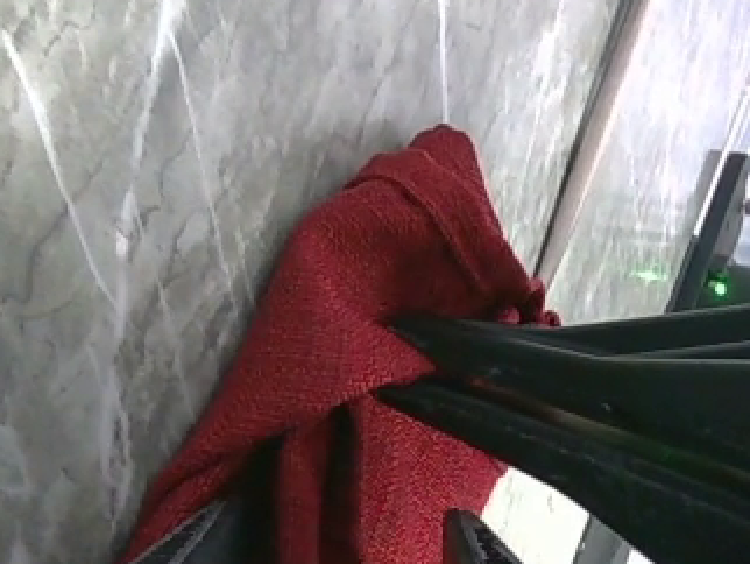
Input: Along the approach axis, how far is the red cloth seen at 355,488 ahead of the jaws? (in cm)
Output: 1.2
